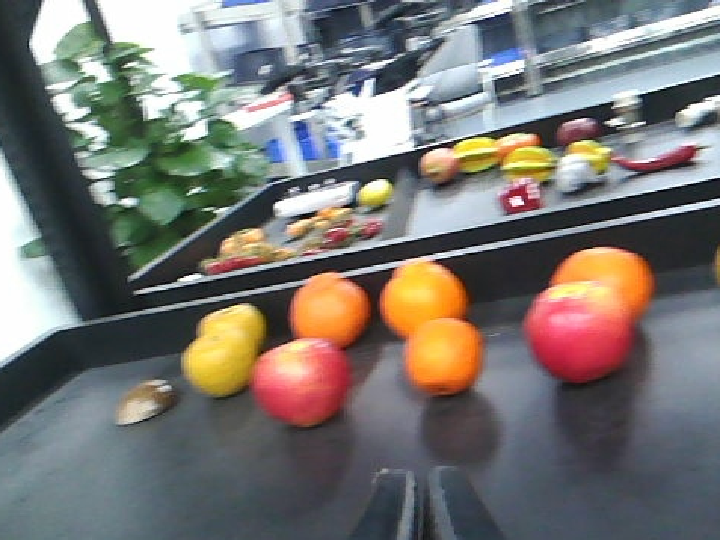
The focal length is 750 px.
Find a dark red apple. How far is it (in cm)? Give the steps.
Position in the image: (299, 377)
Edge pixels: (251, 382), (350, 382)
Span in the image = 350 - 251 = 99 px
True span: about 10.1 cm
Depth = focal length * true span / span in the image = 750 * 10.1 / 99 = 76.5 cm
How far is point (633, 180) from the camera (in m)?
1.271
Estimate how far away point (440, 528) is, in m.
0.097
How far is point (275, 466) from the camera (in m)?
0.723
